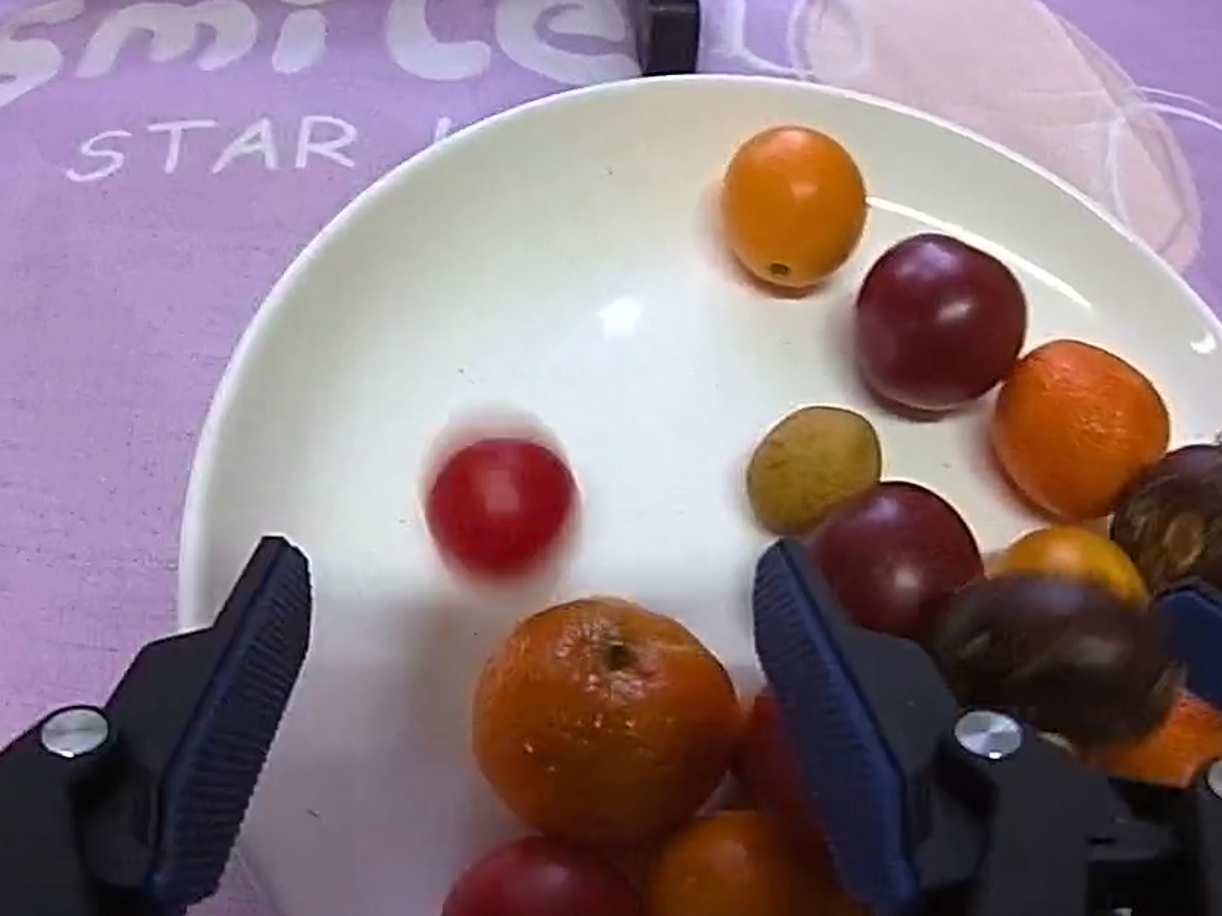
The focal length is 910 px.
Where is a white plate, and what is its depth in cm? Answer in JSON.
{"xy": [394, 278], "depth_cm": 19.8}
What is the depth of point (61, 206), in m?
0.231
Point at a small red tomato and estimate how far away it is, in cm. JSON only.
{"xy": [499, 505], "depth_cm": 16.4}
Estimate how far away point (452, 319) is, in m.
0.205
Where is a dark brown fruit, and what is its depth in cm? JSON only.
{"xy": [1203, 525], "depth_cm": 13.9}
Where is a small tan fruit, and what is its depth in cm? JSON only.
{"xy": [813, 465], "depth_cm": 16.9}
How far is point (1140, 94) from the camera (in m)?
0.290
